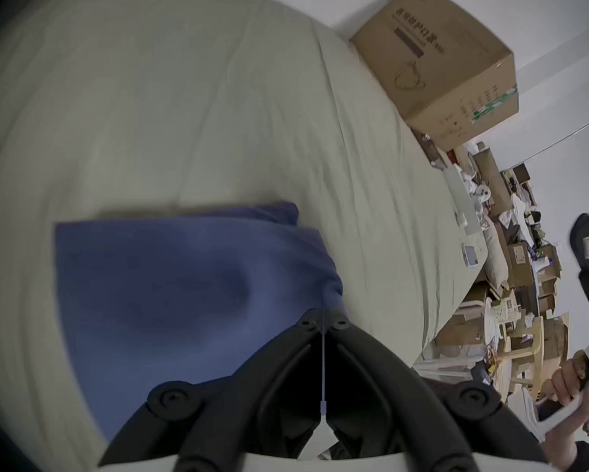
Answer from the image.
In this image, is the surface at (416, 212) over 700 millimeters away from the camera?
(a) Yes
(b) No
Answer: b
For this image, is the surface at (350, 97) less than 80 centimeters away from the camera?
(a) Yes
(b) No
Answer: a
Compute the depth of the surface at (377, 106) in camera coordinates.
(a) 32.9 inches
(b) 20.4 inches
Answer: b
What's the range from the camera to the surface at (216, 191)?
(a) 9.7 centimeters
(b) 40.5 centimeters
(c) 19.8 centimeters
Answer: c
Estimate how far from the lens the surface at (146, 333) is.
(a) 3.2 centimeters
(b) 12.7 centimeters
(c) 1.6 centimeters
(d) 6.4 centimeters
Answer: b
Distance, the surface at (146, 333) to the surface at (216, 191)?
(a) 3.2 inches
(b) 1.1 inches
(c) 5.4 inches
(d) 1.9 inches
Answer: c
